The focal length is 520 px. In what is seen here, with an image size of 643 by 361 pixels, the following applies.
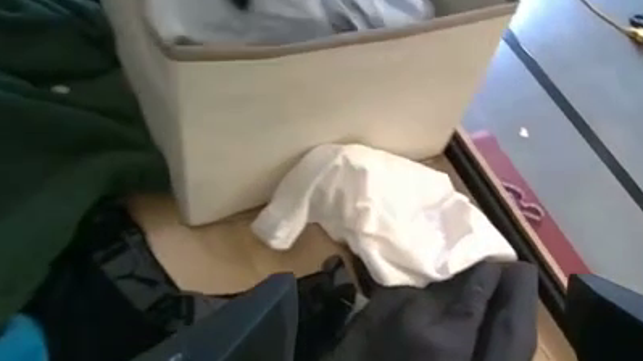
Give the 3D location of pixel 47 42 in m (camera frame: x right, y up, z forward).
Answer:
(-0.257, 0.130, 0.539)

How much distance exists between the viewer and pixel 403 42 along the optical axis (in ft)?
1.301

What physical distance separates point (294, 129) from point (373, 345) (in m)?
0.190

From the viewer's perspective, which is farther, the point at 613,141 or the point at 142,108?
the point at 613,141

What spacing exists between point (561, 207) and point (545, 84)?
64.7cm

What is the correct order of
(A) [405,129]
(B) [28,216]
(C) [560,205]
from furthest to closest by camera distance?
(C) [560,205]
(A) [405,129]
(B) [28,216]

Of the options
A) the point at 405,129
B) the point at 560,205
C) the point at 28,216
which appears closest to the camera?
the point at 28,216

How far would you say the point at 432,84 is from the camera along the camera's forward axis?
46.8 cm

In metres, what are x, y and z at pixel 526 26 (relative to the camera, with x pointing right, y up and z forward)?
(0.961, 0.721, 2.370)

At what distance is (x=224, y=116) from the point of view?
1.266ft

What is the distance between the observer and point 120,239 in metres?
0.448

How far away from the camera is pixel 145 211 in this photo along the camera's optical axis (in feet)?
1.620

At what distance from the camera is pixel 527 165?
183.7 cm

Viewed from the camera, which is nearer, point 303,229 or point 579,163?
point 303,229

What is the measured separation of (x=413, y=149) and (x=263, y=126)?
203 millimetres

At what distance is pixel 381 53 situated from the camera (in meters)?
0.396

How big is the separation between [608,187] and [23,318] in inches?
76.28

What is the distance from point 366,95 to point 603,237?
159.2 centimetres

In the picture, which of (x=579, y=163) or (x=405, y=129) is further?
(x=579, y=163)

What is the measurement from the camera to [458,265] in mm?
473

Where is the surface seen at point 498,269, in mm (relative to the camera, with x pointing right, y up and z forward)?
(166, -83, 467)

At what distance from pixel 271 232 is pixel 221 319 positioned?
390 millimetres

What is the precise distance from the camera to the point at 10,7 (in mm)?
550
